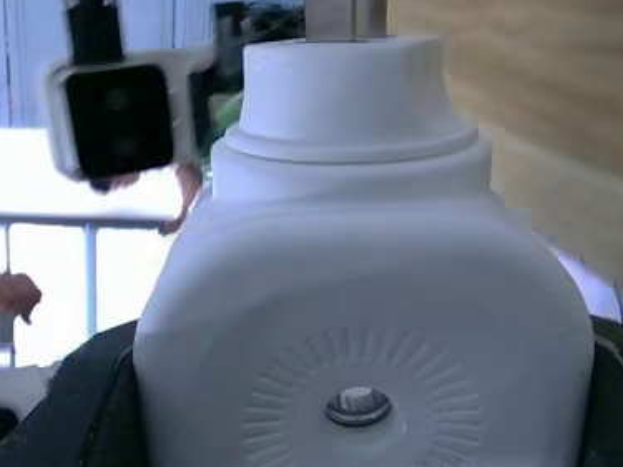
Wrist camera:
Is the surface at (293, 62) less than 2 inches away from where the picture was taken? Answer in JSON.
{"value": false}

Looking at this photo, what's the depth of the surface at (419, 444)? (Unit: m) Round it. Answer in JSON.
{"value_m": 0.08}

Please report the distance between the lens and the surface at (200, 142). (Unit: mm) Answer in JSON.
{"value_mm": 241}

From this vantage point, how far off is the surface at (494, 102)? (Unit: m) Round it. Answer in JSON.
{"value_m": 0.48}

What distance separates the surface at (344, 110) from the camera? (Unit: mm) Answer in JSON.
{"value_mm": 75}

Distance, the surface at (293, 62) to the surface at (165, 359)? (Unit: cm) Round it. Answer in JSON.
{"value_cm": 4}

